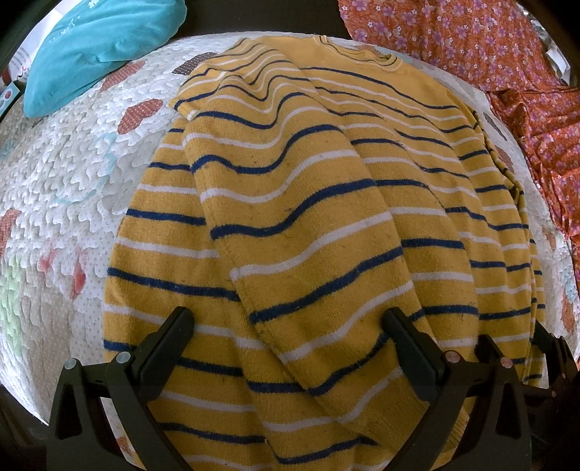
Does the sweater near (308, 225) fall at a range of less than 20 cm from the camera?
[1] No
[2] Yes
2
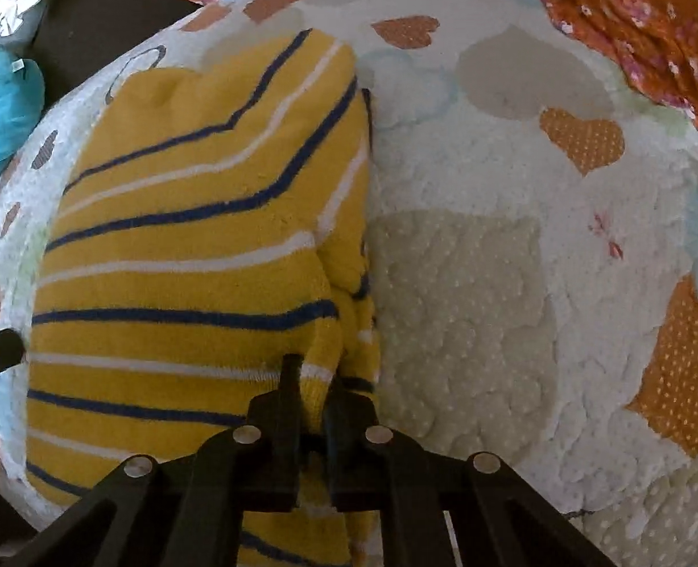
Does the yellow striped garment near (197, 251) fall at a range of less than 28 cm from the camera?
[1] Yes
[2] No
1
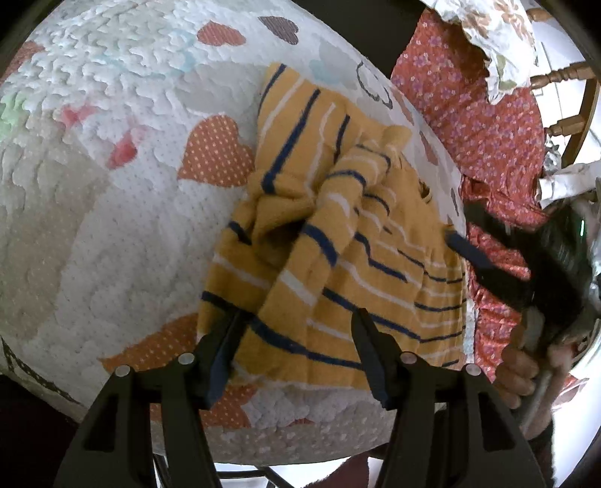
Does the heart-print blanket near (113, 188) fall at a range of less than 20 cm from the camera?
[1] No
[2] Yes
2
